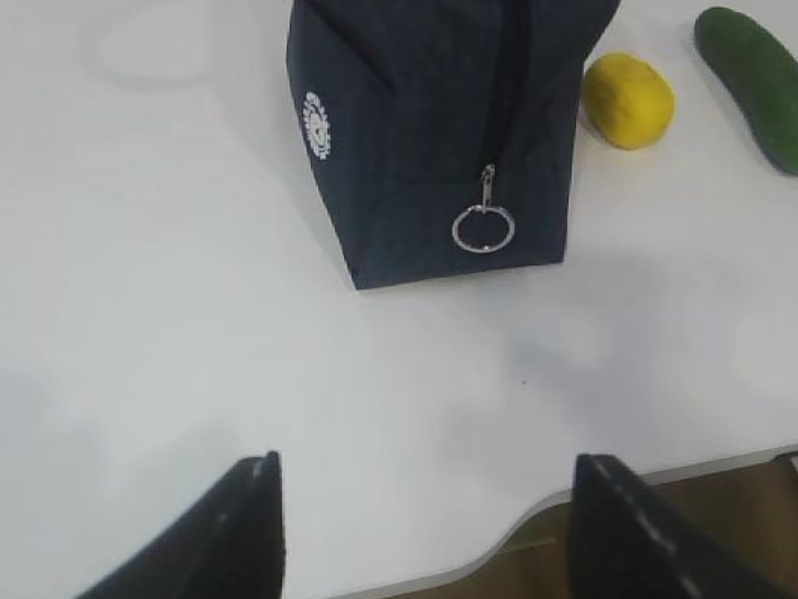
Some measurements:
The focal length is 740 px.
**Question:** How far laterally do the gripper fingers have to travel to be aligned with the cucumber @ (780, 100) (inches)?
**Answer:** 8 in to the right

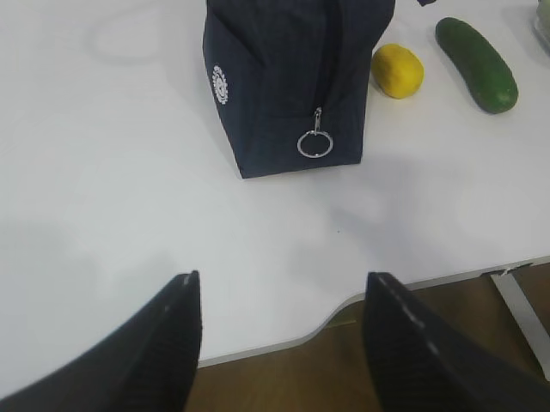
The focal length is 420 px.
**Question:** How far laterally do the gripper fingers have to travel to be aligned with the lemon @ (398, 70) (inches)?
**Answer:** 5 in to the right

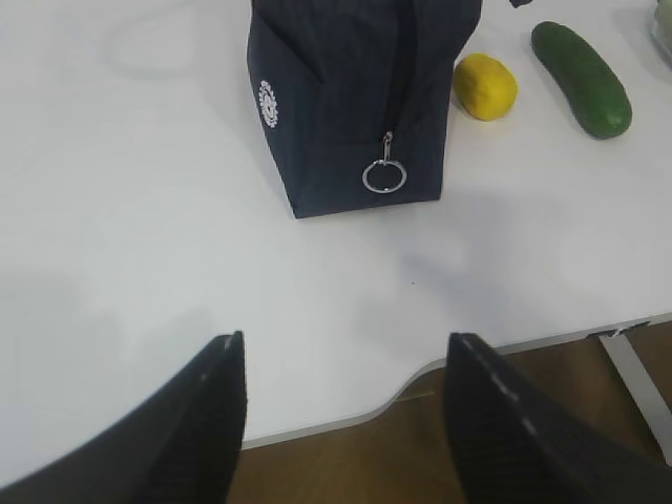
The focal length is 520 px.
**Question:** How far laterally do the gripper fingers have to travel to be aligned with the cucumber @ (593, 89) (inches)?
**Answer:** 8 in to the right

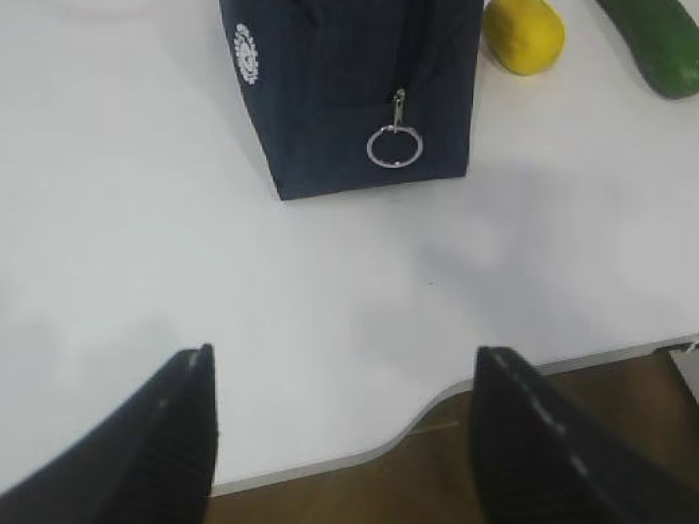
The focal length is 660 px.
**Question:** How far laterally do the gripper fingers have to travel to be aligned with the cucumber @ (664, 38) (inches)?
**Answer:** 8 in to the right

